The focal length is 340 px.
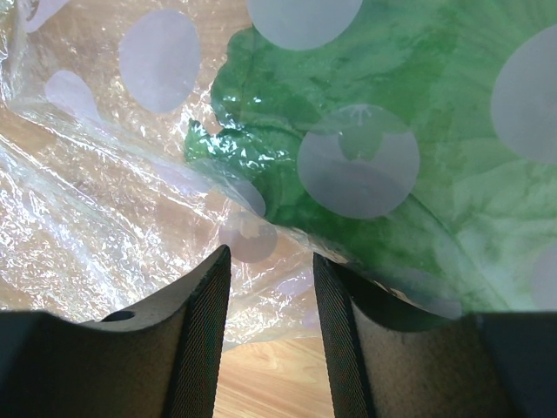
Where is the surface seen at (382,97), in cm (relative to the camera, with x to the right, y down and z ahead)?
(4.1, -4.2, 12.7)

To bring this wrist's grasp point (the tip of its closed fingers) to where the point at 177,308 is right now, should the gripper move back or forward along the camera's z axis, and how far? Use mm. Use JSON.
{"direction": "back", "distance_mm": 70}

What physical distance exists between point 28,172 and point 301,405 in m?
0.272

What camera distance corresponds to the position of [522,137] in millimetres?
130

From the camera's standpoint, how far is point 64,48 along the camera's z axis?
19.4cm

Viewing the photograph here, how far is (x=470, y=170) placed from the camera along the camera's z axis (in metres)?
0.129

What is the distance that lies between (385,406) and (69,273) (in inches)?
11.55

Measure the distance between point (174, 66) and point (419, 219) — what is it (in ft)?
0.473

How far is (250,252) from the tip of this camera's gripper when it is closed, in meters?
0.062

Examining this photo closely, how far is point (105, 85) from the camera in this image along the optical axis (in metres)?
0.196

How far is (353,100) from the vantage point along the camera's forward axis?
12.8 centimetres

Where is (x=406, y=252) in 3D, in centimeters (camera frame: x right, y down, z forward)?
(5.1, 1.7, 13.0)

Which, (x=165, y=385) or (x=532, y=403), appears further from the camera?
(x=165, y=385)

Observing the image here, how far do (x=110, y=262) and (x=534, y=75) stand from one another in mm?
278

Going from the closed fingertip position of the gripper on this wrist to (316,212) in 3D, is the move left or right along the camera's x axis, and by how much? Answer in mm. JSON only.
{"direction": "right", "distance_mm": 18}

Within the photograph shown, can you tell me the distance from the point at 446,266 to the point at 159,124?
0.535 feet

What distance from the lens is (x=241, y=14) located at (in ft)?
0.503

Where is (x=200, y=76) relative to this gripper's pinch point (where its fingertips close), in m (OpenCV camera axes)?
(-0.038, -0.089, 0.027)

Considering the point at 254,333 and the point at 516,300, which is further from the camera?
the point at 254,333

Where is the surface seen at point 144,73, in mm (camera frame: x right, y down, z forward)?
(-72, -74, 185)

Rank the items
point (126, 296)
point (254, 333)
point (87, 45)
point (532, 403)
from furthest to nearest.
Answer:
point (126, 296)
point (254, 333)
point (87, 45)
point (532, 403)

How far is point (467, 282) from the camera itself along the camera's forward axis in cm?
12.8

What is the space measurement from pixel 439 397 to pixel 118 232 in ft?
0.783

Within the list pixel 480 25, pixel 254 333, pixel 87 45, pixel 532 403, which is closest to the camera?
pixel 532 403

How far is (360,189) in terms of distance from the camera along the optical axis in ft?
0.428

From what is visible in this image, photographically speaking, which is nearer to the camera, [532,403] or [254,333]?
[532,403]

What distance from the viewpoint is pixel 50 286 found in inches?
11.63
